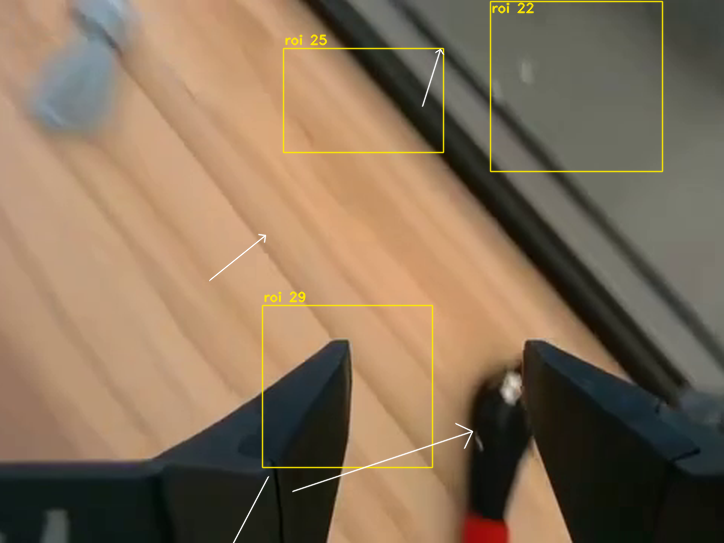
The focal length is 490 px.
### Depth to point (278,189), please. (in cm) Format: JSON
{"answer_cm": 28.4}

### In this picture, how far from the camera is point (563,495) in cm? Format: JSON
{"answer_cm": 8.5}

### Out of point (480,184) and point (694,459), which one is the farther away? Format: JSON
{"answer": "point (480,184)"}

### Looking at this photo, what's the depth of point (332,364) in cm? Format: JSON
{"answer_cm": 9.2}

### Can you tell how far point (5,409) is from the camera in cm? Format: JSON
{"answer_cm": 21.0}

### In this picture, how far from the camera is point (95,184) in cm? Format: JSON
{"answer_cm": 25.9}

